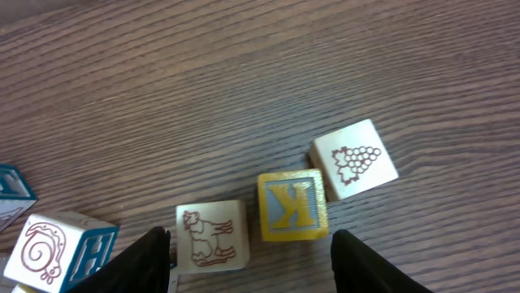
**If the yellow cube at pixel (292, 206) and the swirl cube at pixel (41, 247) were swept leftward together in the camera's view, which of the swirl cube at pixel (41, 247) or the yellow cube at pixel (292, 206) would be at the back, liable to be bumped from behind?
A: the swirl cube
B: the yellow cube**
B

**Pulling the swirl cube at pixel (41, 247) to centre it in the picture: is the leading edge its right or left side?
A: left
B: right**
B

